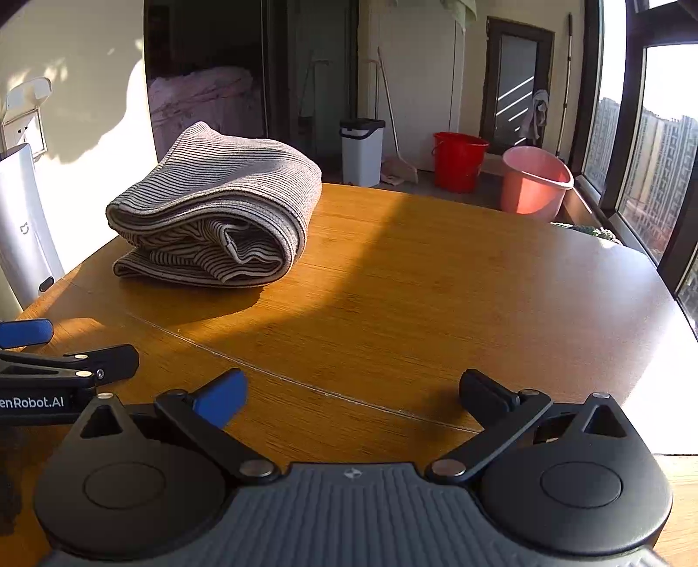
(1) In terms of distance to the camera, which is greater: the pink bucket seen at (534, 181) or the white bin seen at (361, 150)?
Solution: The white bin.
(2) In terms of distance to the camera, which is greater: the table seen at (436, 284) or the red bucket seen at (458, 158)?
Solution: The red bucket.
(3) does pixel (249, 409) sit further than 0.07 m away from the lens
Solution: Yes.
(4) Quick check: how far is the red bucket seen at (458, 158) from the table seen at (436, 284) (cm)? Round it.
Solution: About 176 cm.
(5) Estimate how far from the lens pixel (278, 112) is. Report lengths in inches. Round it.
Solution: About 52 in.
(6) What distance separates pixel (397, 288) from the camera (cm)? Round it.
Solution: About 23 cm.
